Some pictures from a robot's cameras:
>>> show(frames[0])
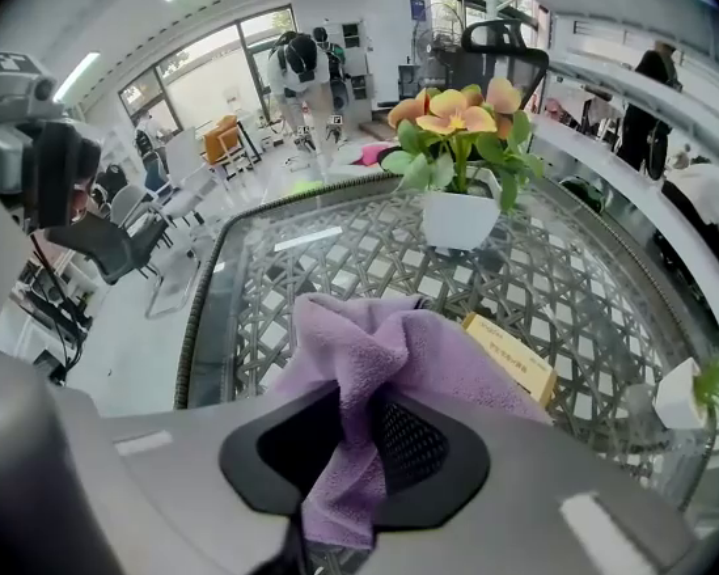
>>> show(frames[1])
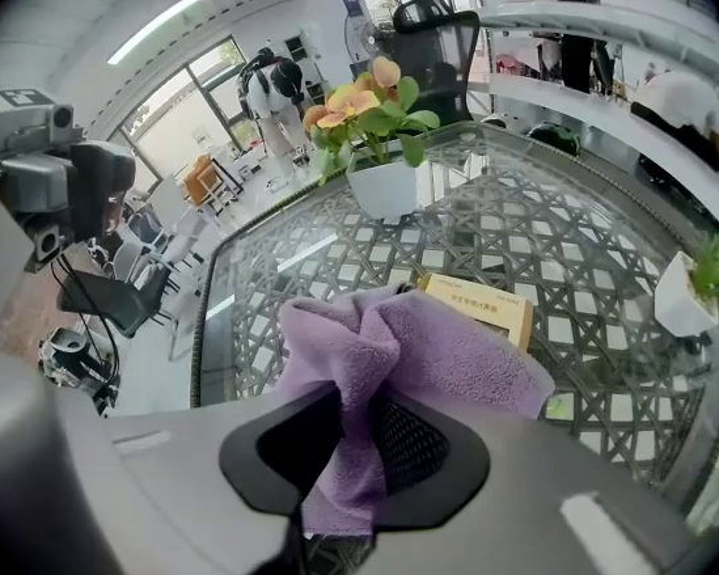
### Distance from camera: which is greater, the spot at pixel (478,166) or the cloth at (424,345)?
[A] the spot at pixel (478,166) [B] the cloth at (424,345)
A

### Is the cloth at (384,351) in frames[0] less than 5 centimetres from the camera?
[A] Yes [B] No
B

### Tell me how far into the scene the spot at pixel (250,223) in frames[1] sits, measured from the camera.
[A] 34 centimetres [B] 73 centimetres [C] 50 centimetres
A

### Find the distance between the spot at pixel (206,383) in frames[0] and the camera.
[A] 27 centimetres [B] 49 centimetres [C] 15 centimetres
C

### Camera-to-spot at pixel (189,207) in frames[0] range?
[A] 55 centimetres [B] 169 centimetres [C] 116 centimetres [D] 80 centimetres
C

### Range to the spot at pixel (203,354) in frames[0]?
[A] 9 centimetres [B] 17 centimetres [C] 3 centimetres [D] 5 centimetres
B

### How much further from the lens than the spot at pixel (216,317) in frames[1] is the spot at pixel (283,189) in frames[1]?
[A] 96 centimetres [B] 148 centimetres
B

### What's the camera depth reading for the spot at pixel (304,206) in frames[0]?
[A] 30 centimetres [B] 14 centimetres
A

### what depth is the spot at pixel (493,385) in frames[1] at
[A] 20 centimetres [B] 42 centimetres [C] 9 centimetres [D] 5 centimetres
C

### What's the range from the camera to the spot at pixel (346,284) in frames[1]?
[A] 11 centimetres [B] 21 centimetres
B

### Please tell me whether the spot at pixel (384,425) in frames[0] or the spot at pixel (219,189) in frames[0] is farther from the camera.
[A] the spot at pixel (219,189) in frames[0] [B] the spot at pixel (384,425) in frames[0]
A

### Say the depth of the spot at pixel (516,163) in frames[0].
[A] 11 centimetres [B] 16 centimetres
A

